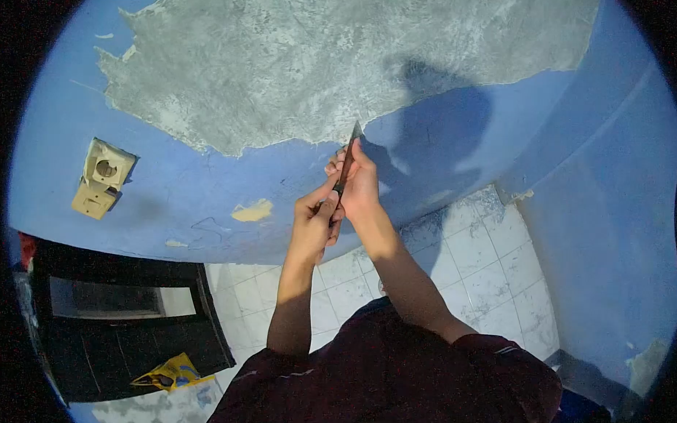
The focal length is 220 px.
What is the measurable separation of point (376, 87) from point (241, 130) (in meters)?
0.202

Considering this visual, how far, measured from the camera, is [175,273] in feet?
5.803

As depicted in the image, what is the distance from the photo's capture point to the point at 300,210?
0.320 meters

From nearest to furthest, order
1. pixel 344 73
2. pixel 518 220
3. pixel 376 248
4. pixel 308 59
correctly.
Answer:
pixel 308 59
pixel 344 73
pixel 376 248
pixel 518 220

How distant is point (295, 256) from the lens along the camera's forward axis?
1.022 ft

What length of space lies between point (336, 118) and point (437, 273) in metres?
1.339

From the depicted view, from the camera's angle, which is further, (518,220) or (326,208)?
(518,220)

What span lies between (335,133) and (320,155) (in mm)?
57

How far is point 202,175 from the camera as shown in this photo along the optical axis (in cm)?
31.6

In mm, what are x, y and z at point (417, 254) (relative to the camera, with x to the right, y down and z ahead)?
(539, 290, 1435)

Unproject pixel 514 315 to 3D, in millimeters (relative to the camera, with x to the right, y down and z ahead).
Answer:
(1212, 716, 1060)

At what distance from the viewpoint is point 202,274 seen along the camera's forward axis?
1950 millimetres

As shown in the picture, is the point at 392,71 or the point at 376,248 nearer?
the point at 392,71

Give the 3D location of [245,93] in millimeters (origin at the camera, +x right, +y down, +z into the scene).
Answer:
(-112, -140, 223)

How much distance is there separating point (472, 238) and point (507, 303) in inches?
21.55

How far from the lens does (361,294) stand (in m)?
1.480

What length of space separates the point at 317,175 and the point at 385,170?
0.707 feet

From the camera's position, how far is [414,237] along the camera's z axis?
4.661 feet

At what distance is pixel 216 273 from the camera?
1.919m

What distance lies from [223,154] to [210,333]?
222.5 centimetres

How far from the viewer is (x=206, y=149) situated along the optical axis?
0.896 feet

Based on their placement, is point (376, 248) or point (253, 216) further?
point (253, 216)

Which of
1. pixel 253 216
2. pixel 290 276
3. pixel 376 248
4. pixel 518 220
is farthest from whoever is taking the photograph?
pixel 518 220
